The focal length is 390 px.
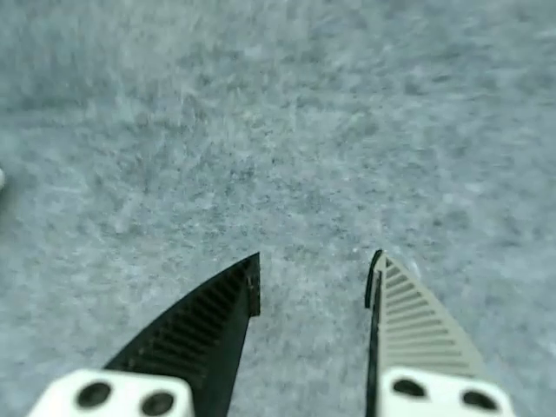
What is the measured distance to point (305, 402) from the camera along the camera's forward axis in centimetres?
14.8

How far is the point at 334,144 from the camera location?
4.89 inches

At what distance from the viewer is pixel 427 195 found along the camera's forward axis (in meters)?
0.125

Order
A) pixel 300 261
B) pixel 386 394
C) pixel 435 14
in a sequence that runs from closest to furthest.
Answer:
1. pixel 386 394
2. pixel 435 14
3. pixel 300 261

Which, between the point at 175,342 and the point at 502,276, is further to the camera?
the point at 502,276

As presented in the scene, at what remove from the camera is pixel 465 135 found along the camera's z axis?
12.0 cm

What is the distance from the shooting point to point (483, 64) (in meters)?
0.116

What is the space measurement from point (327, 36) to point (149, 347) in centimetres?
9.7

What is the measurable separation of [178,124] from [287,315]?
0.075 metres

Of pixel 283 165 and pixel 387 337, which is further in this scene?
pixel 283 165

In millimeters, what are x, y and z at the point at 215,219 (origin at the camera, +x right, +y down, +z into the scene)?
(-21, 4, 133)

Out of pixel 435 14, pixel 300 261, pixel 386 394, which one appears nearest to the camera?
pixel 386 394

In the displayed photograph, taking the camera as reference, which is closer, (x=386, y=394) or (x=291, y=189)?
(x=386, y=394)

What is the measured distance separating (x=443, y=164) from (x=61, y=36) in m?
0.127

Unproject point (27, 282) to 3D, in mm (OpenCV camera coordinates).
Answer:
(-93, 28, 147)

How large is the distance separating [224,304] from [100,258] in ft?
0.204

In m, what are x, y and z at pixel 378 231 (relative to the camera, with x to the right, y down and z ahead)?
(0.033, 0.008, 0.129)

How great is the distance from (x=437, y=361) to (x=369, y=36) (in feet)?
0.295

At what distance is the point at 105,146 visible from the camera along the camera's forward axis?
0.131 m

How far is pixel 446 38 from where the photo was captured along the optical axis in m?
0.115

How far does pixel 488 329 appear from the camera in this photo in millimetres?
135

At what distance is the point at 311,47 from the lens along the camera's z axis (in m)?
0.119

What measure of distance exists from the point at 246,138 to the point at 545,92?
0.090m
